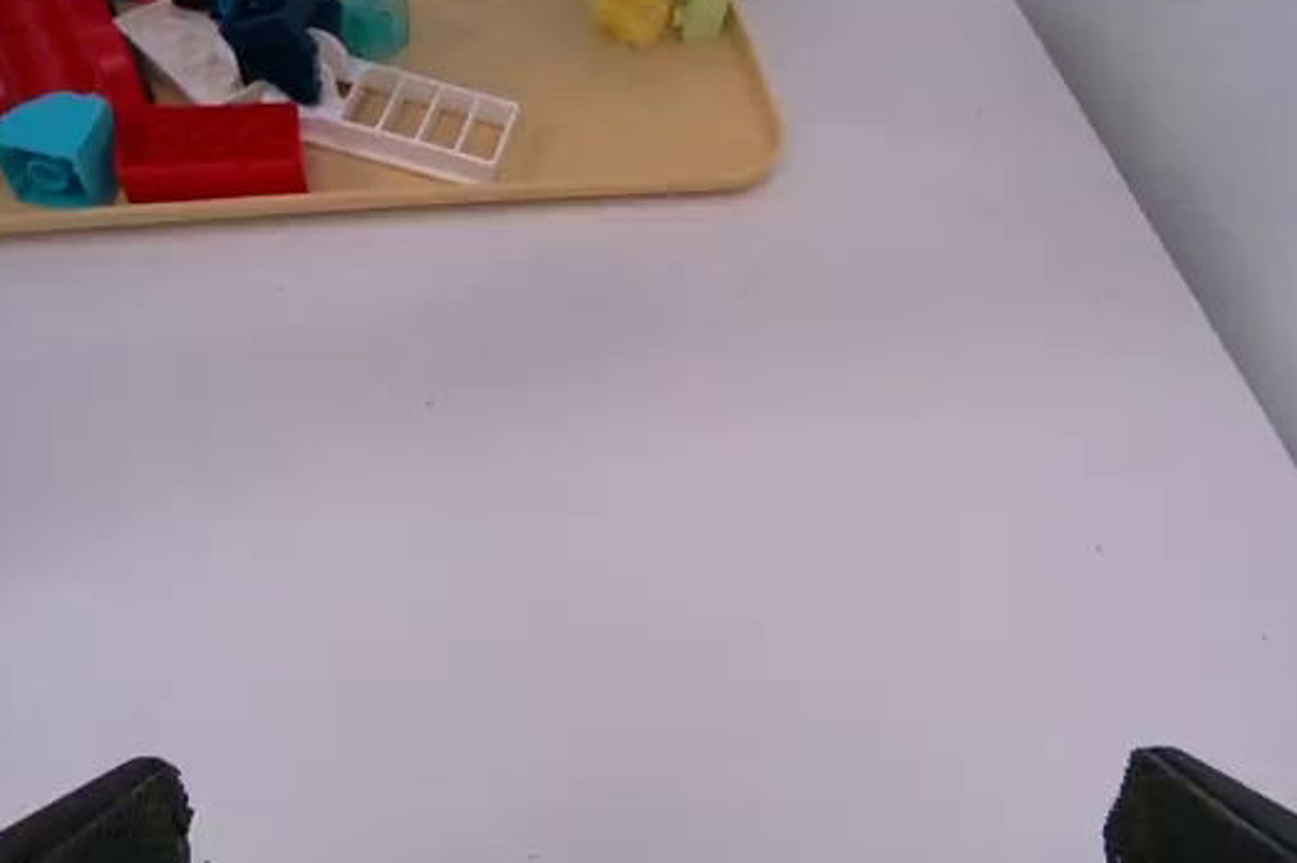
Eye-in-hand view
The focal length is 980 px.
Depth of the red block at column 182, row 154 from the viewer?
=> Approximately 35.2 centimetres
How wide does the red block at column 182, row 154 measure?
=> Approximately 3.4 centimetres
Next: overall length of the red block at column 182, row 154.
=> Approximately 6.4 centimetres
